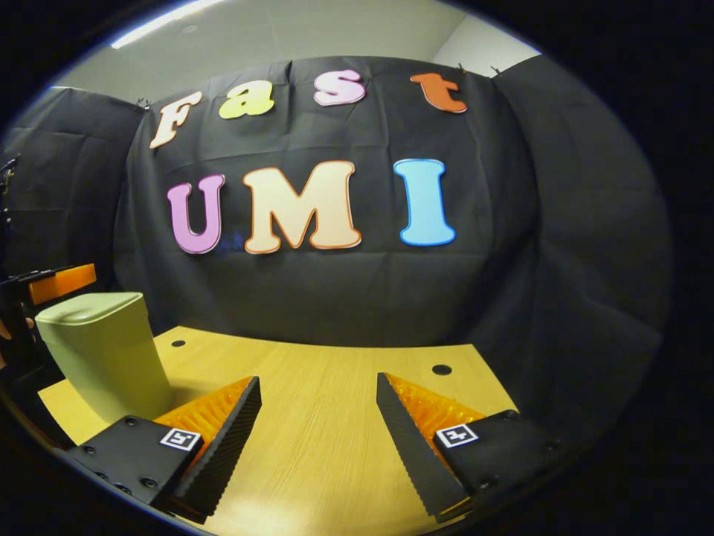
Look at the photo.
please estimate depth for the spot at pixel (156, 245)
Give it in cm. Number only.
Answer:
72.2
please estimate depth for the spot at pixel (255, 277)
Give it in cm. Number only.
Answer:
72.1
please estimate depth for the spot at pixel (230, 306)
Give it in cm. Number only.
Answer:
74.2
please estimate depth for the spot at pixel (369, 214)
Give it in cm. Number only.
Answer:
67.2
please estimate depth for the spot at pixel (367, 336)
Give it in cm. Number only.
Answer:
71.7
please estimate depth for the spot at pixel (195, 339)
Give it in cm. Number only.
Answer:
68.4
